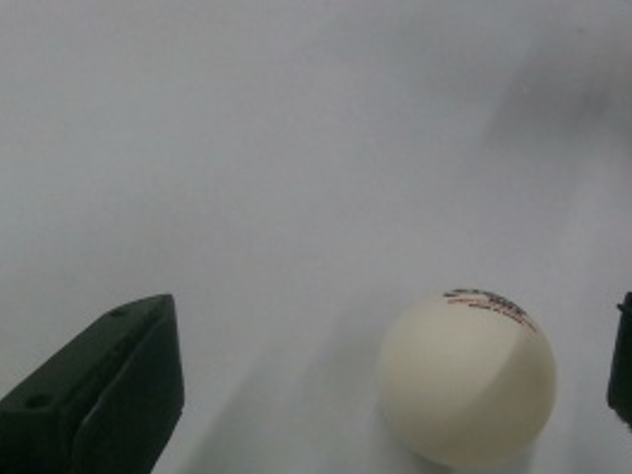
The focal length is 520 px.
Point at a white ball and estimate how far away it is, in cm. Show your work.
Pixel: (468, 377)
Edges: (379, 378), (554, 378)
Apparent size = 554 - 379 = 175 px
Actual size: about 3.8 cm
Distance = focal length * actual size / apparent size = 520 * 3.8 / 175 = 11.3 cm
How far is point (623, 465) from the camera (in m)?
0.137
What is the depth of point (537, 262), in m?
0.180
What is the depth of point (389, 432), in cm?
13.1
